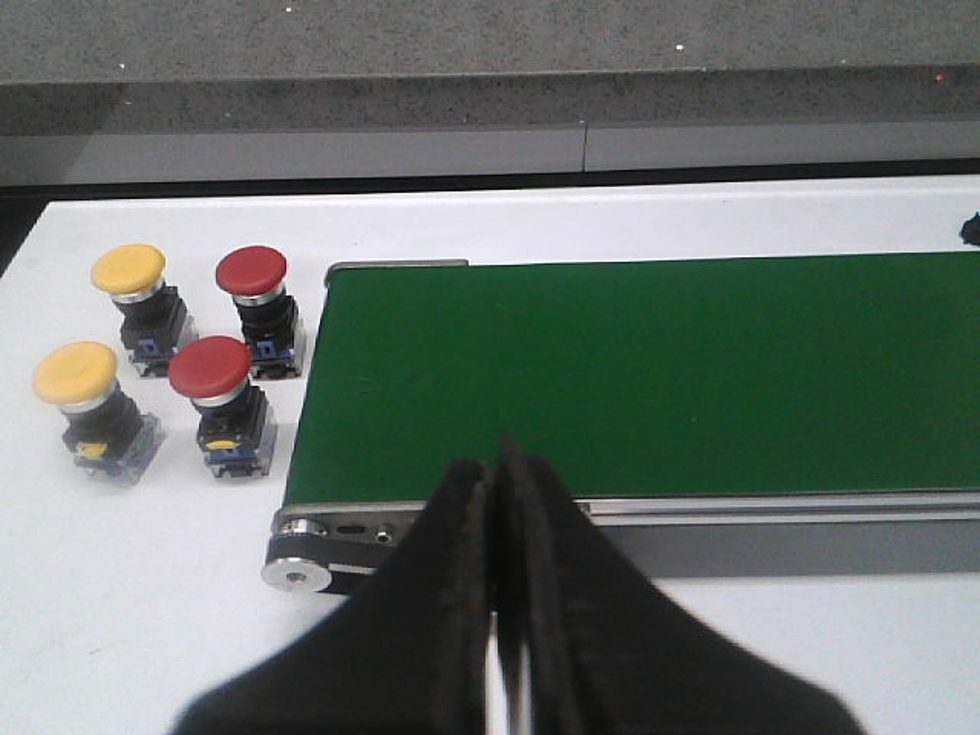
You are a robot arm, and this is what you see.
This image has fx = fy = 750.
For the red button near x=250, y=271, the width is 37 mm.
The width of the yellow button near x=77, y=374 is 37 mm.
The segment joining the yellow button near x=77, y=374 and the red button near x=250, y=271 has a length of 98 mm.
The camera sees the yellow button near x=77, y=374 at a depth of 360 mm.
